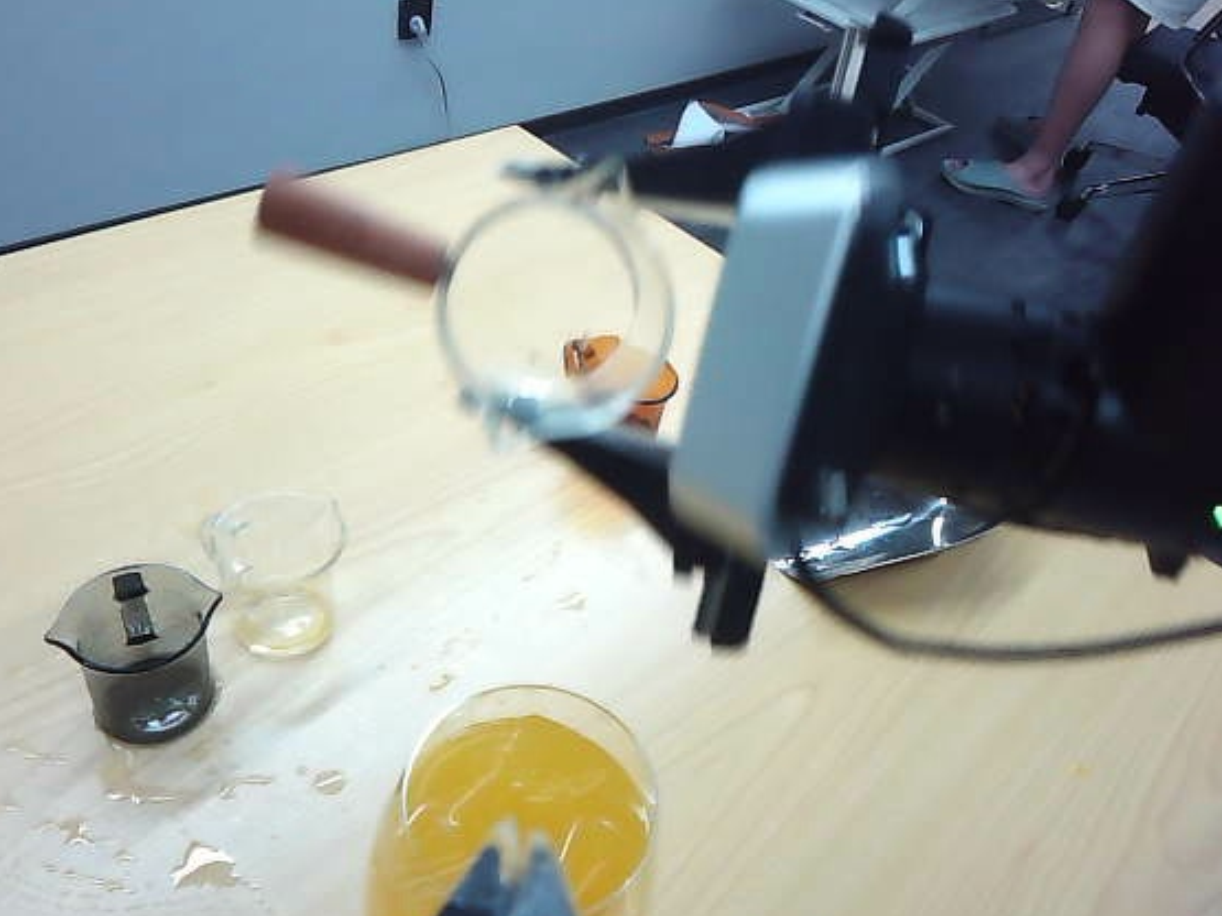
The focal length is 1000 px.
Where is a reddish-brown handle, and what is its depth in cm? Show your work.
Location: (302, 212)
Opposite edges: (263, 198), (446, 261)
Apparent size = sqrt((446 - 263)**2 + (261 - 198)**2) = 194 px
Real size ~ 4.5 cm
Distance = focal length * real size / apparent size = 1000 * 4.5 / 194 = 23.2 cm
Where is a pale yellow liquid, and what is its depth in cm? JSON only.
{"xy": [527, 771], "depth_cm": 27.5}
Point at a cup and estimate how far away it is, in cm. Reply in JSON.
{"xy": [271, 547], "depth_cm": 54.8}
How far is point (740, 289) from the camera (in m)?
0.178
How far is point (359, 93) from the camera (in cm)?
228.9
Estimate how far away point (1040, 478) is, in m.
0.245
